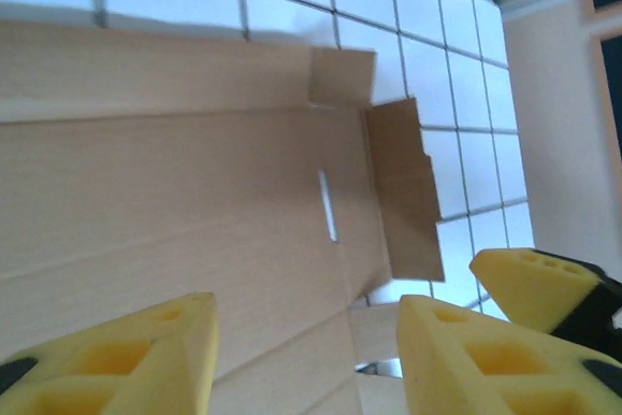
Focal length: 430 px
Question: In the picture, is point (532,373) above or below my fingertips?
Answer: below

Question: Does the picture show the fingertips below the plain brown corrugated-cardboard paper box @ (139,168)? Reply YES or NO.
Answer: YES

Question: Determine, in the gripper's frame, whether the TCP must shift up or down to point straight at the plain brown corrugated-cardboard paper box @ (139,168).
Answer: down

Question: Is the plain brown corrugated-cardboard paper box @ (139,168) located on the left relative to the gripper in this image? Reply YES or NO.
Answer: YES

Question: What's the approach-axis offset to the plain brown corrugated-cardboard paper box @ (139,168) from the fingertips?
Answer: 14.0 cm

